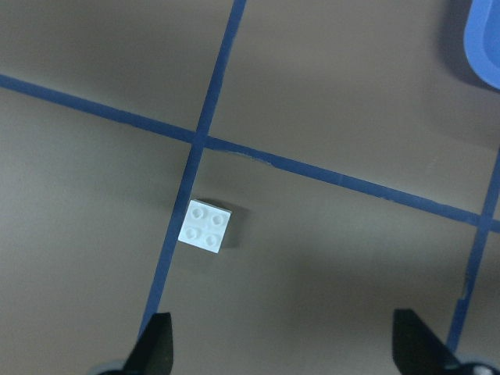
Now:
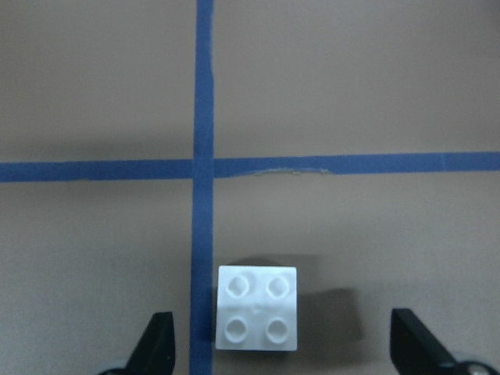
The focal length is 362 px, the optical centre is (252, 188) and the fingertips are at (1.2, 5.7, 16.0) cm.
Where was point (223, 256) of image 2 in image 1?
[197, 193]
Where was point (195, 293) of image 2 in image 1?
[176, 209]
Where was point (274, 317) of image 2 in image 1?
[211, 234]
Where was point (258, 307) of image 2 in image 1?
[204, 227]
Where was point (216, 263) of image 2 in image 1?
[191, 196]
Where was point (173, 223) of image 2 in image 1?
[174, 166]
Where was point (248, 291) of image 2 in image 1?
[201, 217]
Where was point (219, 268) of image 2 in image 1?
[190, 200]
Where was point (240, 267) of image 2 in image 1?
[201, 204]
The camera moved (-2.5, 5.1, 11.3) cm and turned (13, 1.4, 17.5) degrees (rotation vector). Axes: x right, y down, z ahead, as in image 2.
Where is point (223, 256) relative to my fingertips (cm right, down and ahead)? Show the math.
Same point in image 1: (197, 193)
Lens distortion: small
Without the rotation = (197, 193) rotated by (-13, -1.4, -17.5) degrees = (203, 294)
Disparity in y = 294 − 256 = 38 px
Pixels from centre = 294 − 188 = 106 px
Depth = (focal length × move down − pixels from centre × move ahead) / disparity = (362 × 5.1 − 106 × 11.3) / 38 = (1846.2 − 1197.8) / 38 = 648.4 / 38 = 17.1 cm
Right of the camera = (x − centre x) × depth / focal length = (223 − 252) × 17.1 / 362 = -1.4 cm
Down from the camera = (y − centre y) × depth / focal length = (256 − 188) × 17.1 / 362 = 3.2 cm
From the fingertips = (right, down, depth) − fingertips = (-1.4, 3.2, 17.1) − (1.2, 5.7, 16.0) = (-2.6, -2.5, 1.1) cm
Between the fingers? no
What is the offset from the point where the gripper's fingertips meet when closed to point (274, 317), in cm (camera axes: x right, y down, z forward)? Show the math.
Same point in image 1: (211, 234)
Lens distortion: small
Without the rotation = (211, 234) rotated by (-13, -1.4, -17.5) degrees = (229, 333)
Disparity in x = 229 − 274 = -45 px
Pixels from centre = 229 − 252 = -23 px
Depth = (focal length × move right − pixels from centre × move ahead) / disparity = (362 × (-2.5) − (-23) × 11.3) / (-45) = (-905 − (-259.9)) / (-45) = -645.1 / (-45) = 14.3 cm
Right of the camera = (x − centre x) × depth / focal length = (274 − 252) × 14.3 / 362 = 0.9 cm
Down from the camera = (y − centre y) × depth / focal length = (317 − 188) × 14.3 / 362 = 5.1 cm
From the fingertips = (right, down, depth) − fingertips = (0.9, 5.1, 14.3) − (1.2, 5.7, 16.0) = (-0.3, -0.6, -1.7) cm
Between the fingers? yes
